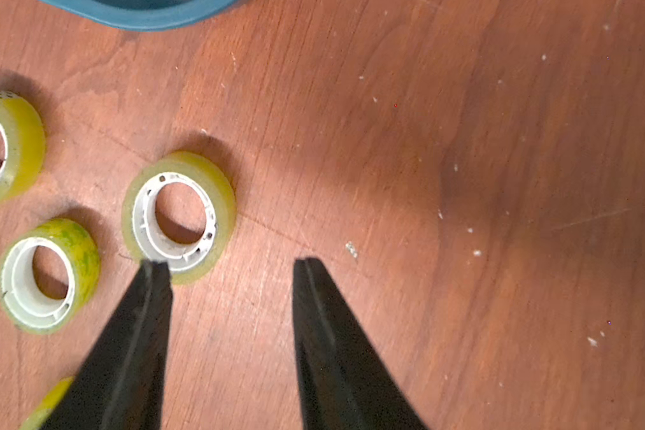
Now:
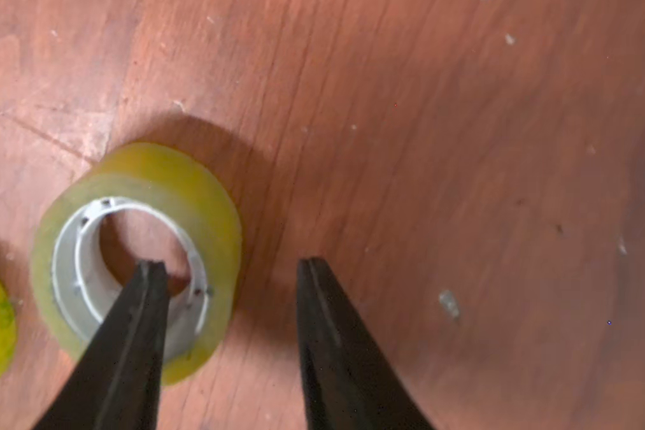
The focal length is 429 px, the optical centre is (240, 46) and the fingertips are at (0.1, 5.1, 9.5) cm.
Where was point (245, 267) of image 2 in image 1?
[236, 220]
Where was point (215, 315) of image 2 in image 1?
[217, 245]
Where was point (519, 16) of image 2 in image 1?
[379, 88]
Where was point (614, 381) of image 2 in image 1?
[443, 297]
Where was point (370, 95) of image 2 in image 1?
[306, 128]
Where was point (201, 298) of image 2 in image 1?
[210, 237]
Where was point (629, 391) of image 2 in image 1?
[452, 303]
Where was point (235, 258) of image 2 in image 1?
[231, 216]
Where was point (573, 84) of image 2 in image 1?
[408, 123]
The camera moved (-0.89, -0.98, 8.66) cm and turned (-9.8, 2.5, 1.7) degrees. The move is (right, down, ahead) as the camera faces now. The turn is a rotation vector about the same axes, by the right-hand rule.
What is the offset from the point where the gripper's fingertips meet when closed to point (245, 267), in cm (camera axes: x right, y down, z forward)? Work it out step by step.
Same point in image 1: (236, 220)
Lens distortion: small
Corrected for the turn = (236, 220) rotated by (9.8, -2.5, -1.7) degrees = (222, 140)
Shift in y = 140 − 267 = -127 px
Pixels from centre = 140 − 46 = 94 px
Depth = (focal length × move down − pixels from centre × move ahead) ÷ shift = (429 × (-0.98) − 94 × 8.66) ÷ (-127) = (-420.42 − 814.04) ÷ (-127) = -1234.46 ÷ (-127) = 9.7 cm
Right of the camera ≈ 0.1 cm
Down from the camera ≈ 4.7 cm
From the fingertips = (right, down, depth) − fingertips = (0.1, 4.7, 9.7) − (0.1, 5.1, 9.5) = (0.0, -0.4, 0.2) cm
If I closed now, would that point be between the fingertips? yes
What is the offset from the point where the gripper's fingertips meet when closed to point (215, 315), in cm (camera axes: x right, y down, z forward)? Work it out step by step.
Same point in image 1: (217, 245)
Lens distortion: small
Corrected for the turn = (217, 245) rotated by (9.8, -2.5, -1.7) degrees = (205, 163)
Shift in y = 163 − 315 = -152 px
Pixels from centre = 163 − 46 = 117 px
Depth = (focal length × move down − pixels from centre × move ahead) ÷ shift = (429 × (-0.98) − 117 × 8.66) ÷ (-152) = (-420.42 − 1013.22) ÷ (-152) = -1433.64 ÷ (-152) = 9.4 cm
Right of the camera ≈ -0.6 cm
Down from the camera ≈ 5.5 cm
From the fingertips = (right, down, depth) − fingertips = (-0.6, 5.5, 9.4) − (0.1, 5.1, 9.5) = (-0.7, 0.4, -0.1) cm
If I closed now, would that point be between the fingertips? yes
